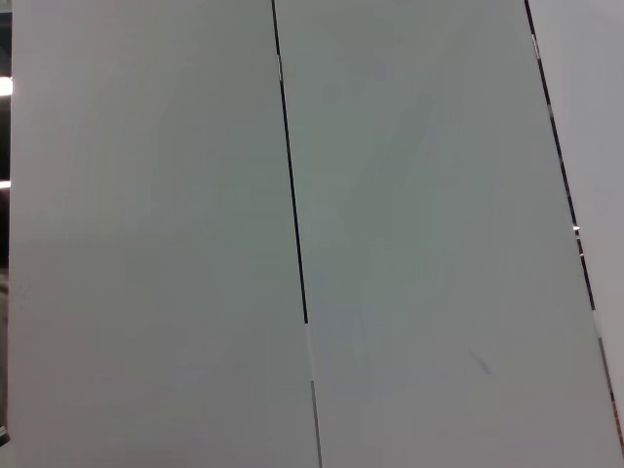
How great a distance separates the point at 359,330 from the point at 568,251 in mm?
309

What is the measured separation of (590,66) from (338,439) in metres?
0.584

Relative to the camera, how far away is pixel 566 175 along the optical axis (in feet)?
2.762

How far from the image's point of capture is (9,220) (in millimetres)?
822

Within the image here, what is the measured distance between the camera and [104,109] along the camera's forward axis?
0.851 m

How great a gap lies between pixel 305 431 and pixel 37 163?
20.43 inches

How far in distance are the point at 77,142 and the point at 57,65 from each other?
4.95 inches

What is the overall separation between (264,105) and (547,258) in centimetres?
45.1

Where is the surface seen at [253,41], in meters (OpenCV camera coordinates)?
(-0.095, -0.287, 0.876)

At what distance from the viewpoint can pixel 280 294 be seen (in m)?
0.793

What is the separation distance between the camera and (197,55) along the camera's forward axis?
87.2cm

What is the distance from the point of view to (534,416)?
0.762 metres

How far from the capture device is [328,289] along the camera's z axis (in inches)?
31.42

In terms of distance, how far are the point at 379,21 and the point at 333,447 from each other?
0.603m

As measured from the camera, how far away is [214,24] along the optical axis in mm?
881

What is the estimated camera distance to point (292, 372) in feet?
2.520

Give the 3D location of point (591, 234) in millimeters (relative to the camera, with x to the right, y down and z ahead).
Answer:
(369, -1, 806)

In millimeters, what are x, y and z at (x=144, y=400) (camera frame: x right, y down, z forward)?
(-220, 209, 754)
